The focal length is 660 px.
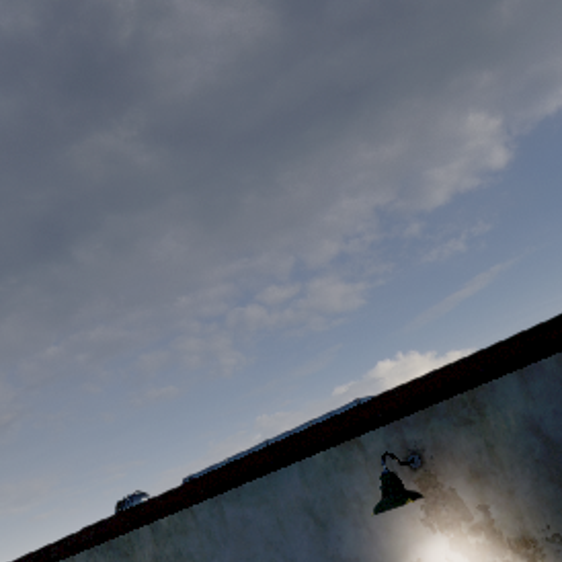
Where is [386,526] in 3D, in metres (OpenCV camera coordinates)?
(0.98, 2.28, 5.83)

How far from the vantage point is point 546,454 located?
4938 millimetres

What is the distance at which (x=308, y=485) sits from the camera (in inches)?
254

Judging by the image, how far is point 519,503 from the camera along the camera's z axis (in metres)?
5.05

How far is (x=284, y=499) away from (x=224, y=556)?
1.13 metres

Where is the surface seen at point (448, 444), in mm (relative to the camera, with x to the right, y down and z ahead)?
(1463, 1438, 5496)

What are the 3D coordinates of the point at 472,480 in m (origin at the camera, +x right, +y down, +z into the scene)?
(1.64, 1.72, 5.32)

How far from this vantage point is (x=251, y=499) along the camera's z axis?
693cm

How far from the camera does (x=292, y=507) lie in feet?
21.5

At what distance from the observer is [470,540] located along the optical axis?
5.29 m

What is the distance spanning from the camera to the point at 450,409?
18.1 feet

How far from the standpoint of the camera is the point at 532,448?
5.01 m

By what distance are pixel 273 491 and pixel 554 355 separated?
129 inches

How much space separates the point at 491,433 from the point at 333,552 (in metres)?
2.08

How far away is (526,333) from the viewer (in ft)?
16.5
